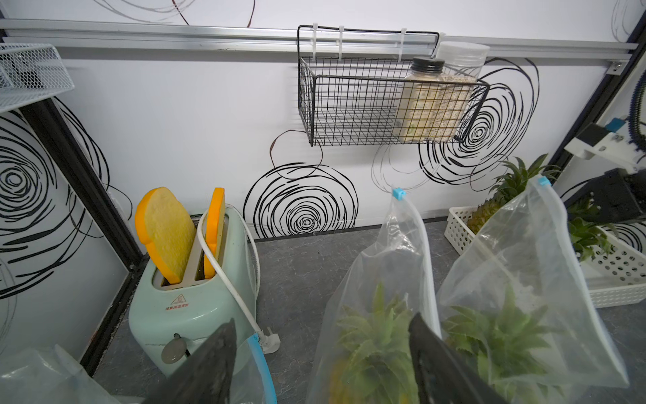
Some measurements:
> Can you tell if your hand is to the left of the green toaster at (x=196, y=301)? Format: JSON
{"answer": false}
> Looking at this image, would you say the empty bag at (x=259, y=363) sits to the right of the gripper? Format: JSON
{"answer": false}
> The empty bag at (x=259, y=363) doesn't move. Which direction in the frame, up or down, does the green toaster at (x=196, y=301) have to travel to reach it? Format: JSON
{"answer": "down"}
